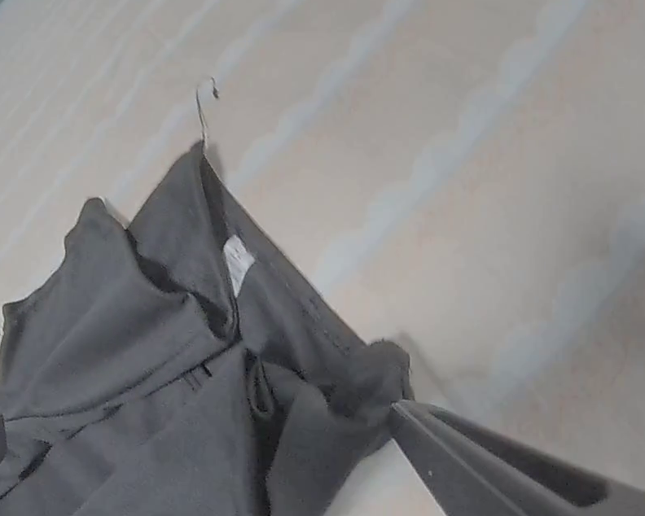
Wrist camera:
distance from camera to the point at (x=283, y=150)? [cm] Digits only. 21.7
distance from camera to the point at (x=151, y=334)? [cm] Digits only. 20.9
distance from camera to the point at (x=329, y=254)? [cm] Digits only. 19.0
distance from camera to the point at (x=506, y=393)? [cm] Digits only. 14.4
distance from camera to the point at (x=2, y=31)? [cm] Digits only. 69.1
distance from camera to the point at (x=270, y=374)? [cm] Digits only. 16.7
